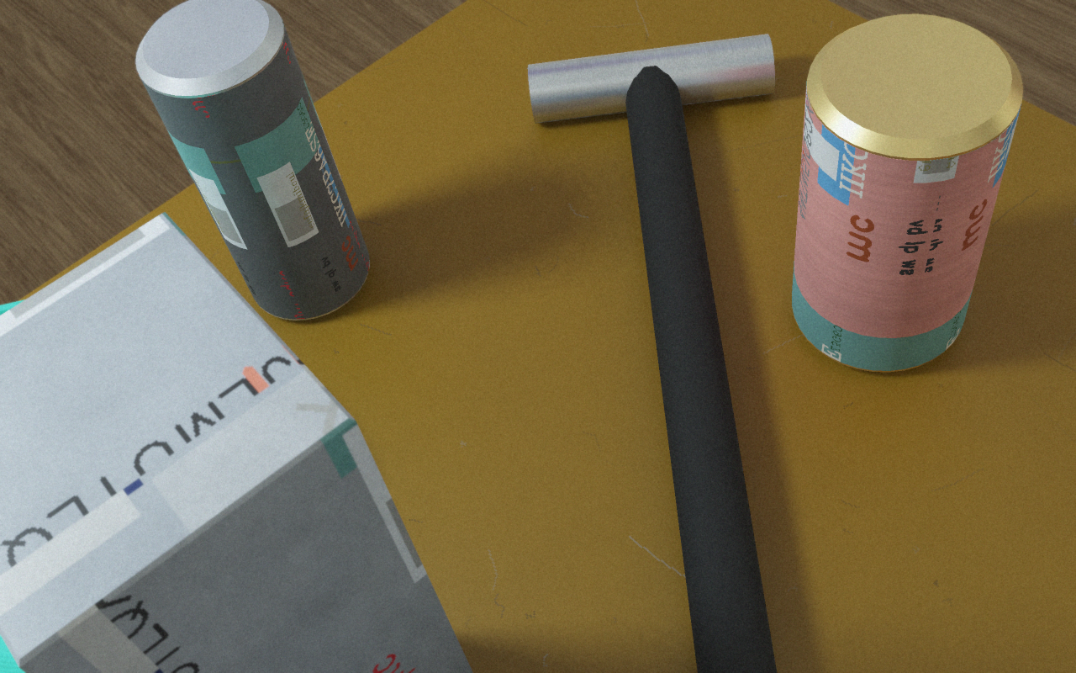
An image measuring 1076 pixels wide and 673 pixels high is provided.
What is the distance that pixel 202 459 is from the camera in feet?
0.68

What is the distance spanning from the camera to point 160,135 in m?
2.03

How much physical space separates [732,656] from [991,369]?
0.16 m

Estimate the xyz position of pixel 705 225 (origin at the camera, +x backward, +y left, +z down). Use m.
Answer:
(-0.511, -0.072, -0.048)

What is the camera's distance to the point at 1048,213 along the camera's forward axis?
0.49m

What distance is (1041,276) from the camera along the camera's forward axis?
0.47m

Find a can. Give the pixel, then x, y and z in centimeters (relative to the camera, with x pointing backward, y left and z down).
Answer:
(899,186), at (-37.1, -11.2, -4.7)

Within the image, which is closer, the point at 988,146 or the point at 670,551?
the point at 988,146

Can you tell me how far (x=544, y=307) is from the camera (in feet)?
1.62

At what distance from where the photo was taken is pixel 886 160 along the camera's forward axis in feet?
1.20

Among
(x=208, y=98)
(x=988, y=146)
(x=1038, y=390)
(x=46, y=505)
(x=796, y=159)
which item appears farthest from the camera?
(x=796, y=159)

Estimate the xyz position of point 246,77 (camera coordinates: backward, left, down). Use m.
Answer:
(-0.404, 0.099, -0.087)

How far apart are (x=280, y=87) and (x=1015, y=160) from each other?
30.8cm

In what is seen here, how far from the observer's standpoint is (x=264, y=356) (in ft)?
0.72

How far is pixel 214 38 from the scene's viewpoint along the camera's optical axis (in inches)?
16.25

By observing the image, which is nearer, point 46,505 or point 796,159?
point 46,505

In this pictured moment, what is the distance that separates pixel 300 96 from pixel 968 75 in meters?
0.23

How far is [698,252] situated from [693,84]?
10.2cm
